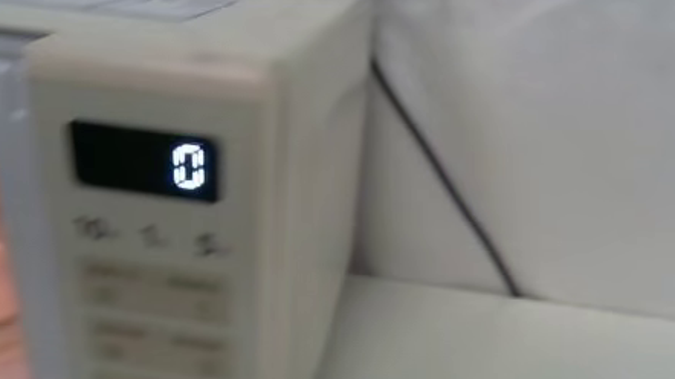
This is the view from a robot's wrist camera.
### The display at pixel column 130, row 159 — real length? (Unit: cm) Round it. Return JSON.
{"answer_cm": 5}

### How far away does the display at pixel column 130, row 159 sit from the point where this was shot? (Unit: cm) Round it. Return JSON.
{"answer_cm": 20}

